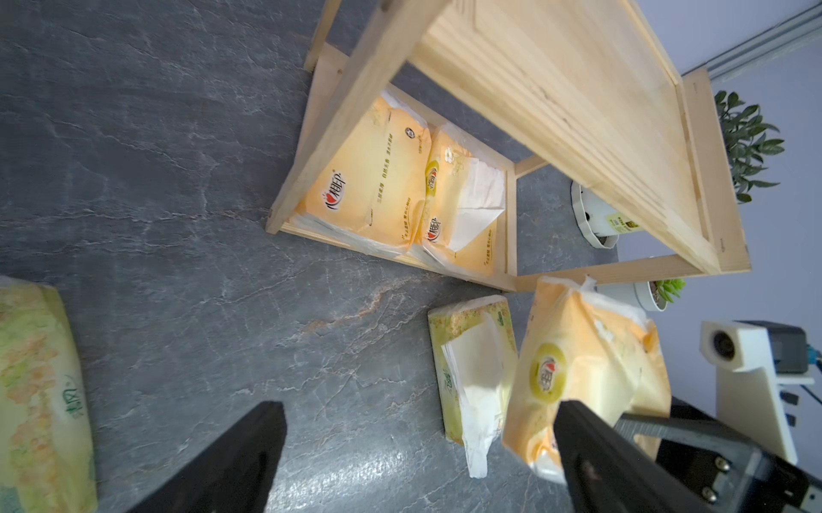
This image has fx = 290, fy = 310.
measured fingertip distance to the tissue-topped pack at pixel (462, 200) (centimetres) = 23
